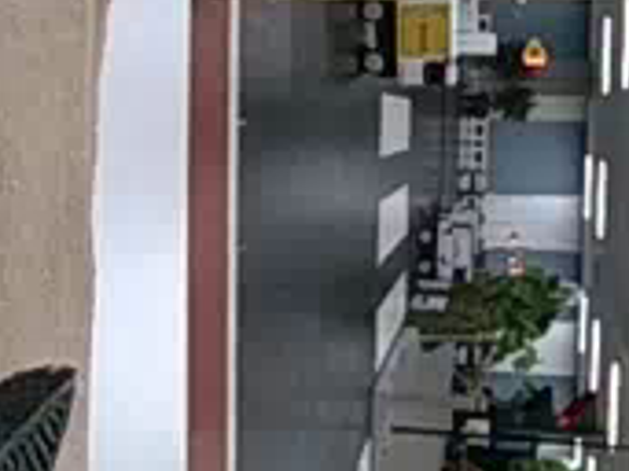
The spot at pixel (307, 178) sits 446.7 centimetres from the camera.
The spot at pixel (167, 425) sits 65.1 centimetres from the camera.
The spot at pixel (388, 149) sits 712.8 centimetres from the camera.
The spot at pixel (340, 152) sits 520.5 centimetres from the camera.
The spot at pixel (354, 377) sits 608.0 centimetres from the camera.
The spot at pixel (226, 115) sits 315.6 centimetres from the camera.
